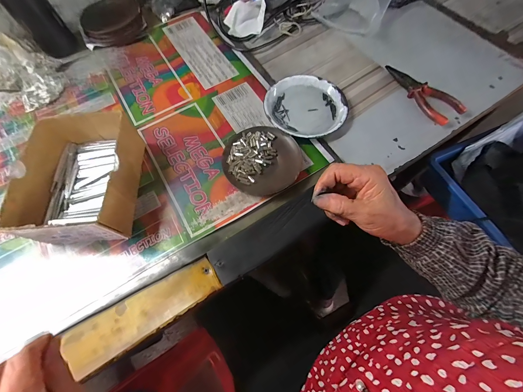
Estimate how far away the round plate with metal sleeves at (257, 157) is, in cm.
36.3
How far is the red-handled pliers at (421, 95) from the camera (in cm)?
41.0
